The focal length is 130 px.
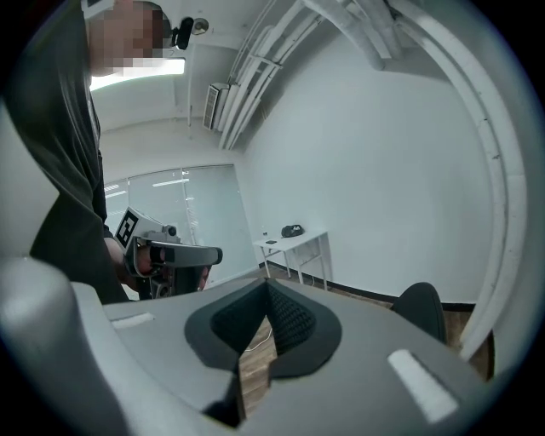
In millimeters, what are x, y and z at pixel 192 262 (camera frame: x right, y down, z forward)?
(-120, 72, 174)

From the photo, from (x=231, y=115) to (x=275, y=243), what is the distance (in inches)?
84.22

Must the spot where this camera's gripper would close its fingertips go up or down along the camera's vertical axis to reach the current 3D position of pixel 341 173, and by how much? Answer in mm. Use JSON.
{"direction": "up", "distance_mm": 467}

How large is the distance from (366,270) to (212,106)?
2990 mm

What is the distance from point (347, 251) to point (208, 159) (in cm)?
294.3

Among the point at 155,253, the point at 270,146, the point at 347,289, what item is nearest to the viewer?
the point at 155,253

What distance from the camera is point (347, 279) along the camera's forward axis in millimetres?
1249

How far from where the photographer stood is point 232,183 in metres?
2.698

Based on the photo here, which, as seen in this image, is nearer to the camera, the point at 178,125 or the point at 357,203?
the point at 357,203

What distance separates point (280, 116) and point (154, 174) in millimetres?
2509

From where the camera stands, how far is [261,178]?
2378mm

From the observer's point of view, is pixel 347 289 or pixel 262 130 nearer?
pixel 347 289

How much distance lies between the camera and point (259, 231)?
2874 mm

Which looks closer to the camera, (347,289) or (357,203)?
(357,203)

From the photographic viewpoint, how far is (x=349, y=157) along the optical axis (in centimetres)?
101.3

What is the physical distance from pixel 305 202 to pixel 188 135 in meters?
2.800

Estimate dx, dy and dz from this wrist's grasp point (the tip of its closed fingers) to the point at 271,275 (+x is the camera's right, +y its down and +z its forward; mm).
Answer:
(12, 1070, 2197)

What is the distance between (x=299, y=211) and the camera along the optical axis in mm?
1725

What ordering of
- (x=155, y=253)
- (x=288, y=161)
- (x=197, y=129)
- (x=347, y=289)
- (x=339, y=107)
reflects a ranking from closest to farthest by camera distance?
(x=155, y=253), (x=339, y=107), (x=347, y=289), (x=288, y=161), (x=197, y=129)

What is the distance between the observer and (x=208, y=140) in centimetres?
246.4

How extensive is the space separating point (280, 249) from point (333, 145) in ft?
3.775

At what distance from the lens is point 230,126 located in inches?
80.21

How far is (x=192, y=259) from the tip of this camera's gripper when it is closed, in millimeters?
131

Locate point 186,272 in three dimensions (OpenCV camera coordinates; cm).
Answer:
(-14.9, 9.9, 19.4)

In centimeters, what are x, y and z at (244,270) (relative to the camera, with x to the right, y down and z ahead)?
(-57.2, 118.9, 266.6)

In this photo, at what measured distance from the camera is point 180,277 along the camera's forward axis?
0.187 m

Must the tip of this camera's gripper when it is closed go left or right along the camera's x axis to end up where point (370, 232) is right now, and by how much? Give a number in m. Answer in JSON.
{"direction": "right", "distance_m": 0.908}
